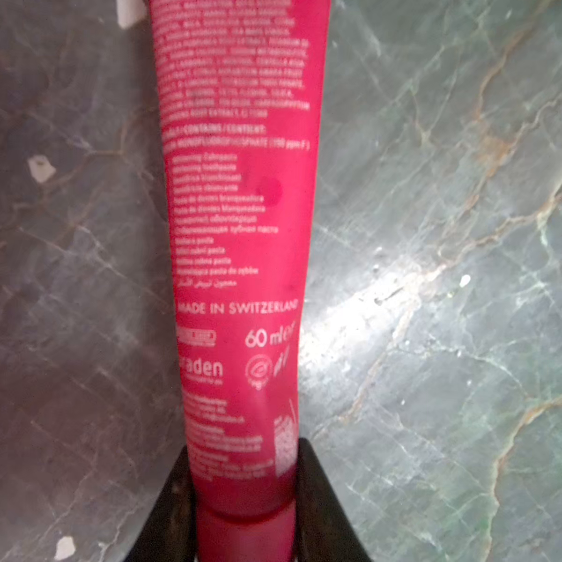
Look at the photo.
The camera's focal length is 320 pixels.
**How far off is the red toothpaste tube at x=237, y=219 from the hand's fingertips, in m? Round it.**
0.07m.

